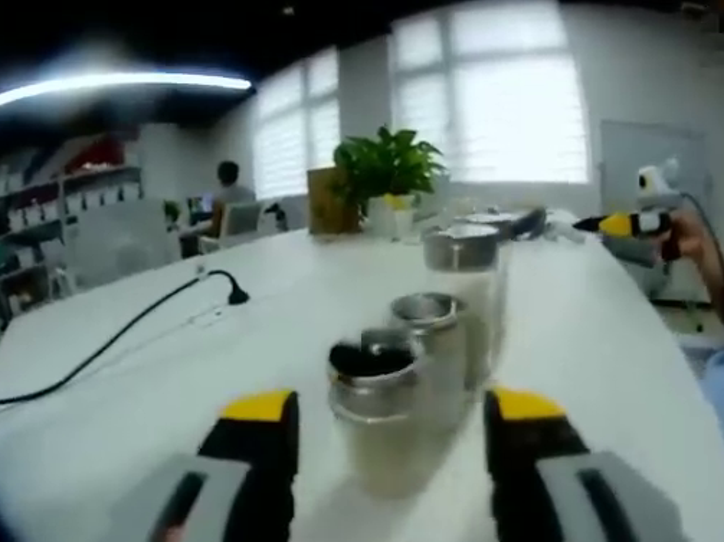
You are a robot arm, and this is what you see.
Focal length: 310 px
* **point x=189, y=220 depth estimate:** 2.88m
* **far object point x=475, y=407 vs point x=390, y=32:** Point x=390, y=32
* **nearer of point x=459, y=128 and point x=219, y=340:** Point x=219, y=340
* **range delta point x=225, y=224 minus point x=577, y=209:** 0.43m
* **straight-line distance point x=219, y=340 to point x=225, y=224:** 2.20m
* **spatial distance point x=459, y=128 to point x=577, y=209:** 1.19m
